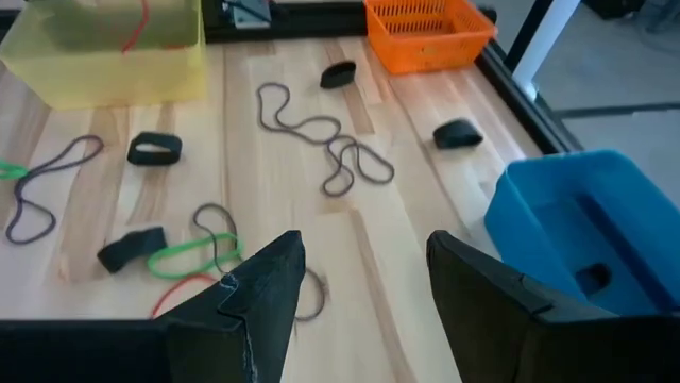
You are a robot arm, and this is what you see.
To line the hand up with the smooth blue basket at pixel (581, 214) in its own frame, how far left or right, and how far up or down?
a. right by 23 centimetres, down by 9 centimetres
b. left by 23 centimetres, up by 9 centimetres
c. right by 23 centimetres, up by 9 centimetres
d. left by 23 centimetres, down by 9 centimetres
a
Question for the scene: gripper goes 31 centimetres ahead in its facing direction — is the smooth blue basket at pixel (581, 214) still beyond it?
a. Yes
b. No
b
